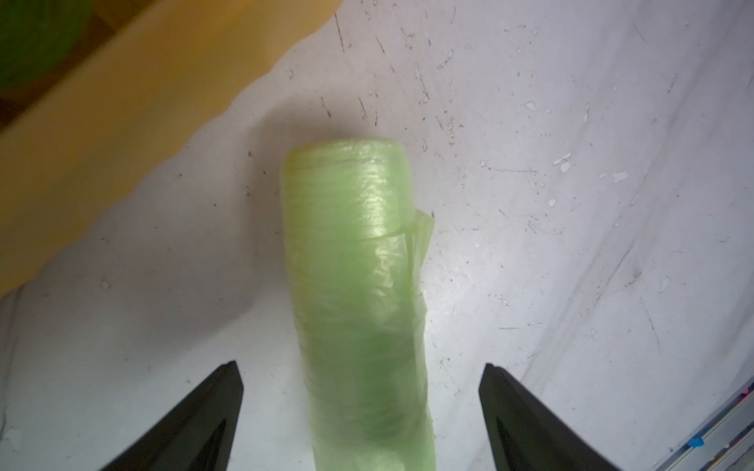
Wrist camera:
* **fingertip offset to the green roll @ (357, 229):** Left by 5 millimetres, up by 51 millimetres, forward by 12 millimetres.
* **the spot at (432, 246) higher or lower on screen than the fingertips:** Higher.
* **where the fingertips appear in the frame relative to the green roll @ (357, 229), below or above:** Below.
